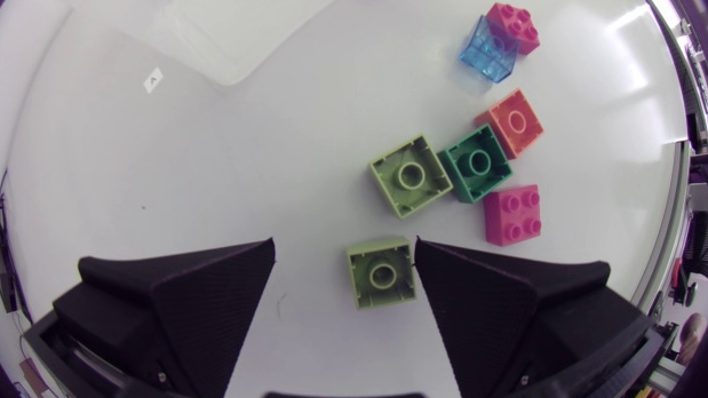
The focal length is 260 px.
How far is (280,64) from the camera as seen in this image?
0.14 m

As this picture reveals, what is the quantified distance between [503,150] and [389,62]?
0.282ft

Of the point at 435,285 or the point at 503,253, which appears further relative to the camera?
the point at 503,253

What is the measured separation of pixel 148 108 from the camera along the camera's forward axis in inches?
5.53

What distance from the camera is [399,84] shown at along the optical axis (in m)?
0.14

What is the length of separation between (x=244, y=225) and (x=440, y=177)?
0.11 m

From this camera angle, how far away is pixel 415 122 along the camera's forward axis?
5.65 inches

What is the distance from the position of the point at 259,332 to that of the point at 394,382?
10.0 cm

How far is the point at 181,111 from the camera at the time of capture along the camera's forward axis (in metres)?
0.14

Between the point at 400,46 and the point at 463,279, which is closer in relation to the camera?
the point at 463,279

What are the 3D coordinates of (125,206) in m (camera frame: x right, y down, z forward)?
(-0.176, 0.010, 0.143)

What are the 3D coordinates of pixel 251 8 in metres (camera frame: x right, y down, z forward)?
(-0.074, -0.136, 0.138)

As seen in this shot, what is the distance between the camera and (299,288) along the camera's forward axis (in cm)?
14.6

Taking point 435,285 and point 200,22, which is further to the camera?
point 200,22

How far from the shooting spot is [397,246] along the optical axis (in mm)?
124

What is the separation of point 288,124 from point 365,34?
7.6 centimetres

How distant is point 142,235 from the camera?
0.14 m
